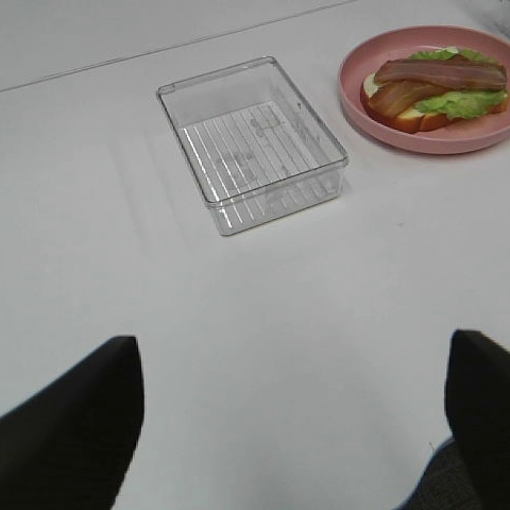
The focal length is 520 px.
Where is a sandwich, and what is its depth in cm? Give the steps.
Position in the image: (427, 90)
Edges: (363, 107), (505, 70)
Span in pixels = √((505 − 363)² + (107 − 70)²) = 147 px
True span ≈ 15.2 cm
Depth = focal length × true span ÷ span in pixels = 520 × 15.2 ÷ 147 = 53.8 cm
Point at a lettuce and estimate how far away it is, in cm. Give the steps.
Position in the image: (458, 103)
Edges: (414, 107), (501, 102)
Span in pixels = √((501 − 414)² + (107 − 102)²) = 87 px
True span ≈ 8.9 cm
Depth = focal length × true span ÷ span in pixels = 520 × 8.9 ÷ 87 = 53.2 cm
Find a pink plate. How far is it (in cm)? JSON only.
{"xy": [477, 133], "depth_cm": 53.6}
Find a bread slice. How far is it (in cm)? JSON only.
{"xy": [411, 121], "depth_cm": 53.3}
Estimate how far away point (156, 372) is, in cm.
38.8
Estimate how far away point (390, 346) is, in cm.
39.1
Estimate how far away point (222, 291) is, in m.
0.433
